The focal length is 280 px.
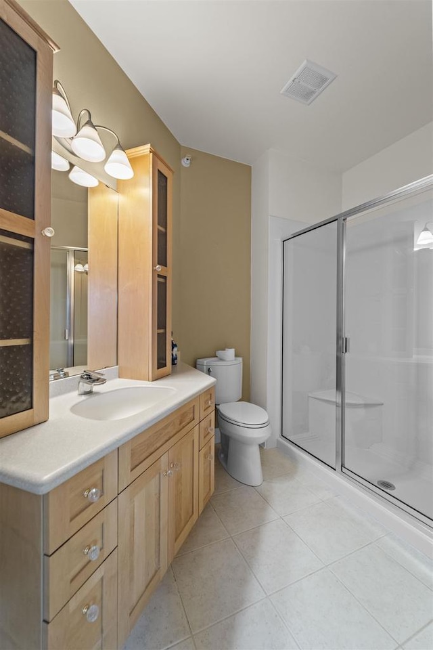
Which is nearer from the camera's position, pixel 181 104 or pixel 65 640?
pixel 65 640

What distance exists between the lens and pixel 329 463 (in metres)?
2.08

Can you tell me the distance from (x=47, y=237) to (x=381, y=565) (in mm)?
2033

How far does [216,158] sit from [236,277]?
42.8 inches

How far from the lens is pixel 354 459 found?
1.94m

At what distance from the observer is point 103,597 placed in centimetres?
84

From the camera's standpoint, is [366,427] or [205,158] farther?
[205,158]

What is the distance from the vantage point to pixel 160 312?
1.77 meters

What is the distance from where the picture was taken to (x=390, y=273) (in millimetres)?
1904

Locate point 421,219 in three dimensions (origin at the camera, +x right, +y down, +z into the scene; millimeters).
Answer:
(1250, -647, 1723)

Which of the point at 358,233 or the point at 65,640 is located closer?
the point at 65,640

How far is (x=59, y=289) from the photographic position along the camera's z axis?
52.2 inches

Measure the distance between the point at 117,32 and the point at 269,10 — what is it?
780mm

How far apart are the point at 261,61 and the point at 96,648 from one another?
2.65 meters

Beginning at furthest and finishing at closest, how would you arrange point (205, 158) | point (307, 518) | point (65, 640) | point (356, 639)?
1. point (205, 158)
2. point (307, 518)
3. point (356, 639)
4. point (65, 640)

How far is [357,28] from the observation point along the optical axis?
4.74 ft

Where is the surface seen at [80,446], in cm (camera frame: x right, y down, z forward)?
(-38, 34, 79)

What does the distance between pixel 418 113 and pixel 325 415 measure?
231 cm

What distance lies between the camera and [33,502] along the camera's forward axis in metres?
0.67

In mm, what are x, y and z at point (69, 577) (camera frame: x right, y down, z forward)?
(-375, 643, 718)

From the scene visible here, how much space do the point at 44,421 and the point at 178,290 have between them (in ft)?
5.28

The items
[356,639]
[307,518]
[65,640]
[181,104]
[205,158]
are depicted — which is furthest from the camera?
[205,158]

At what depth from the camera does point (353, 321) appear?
202 cm
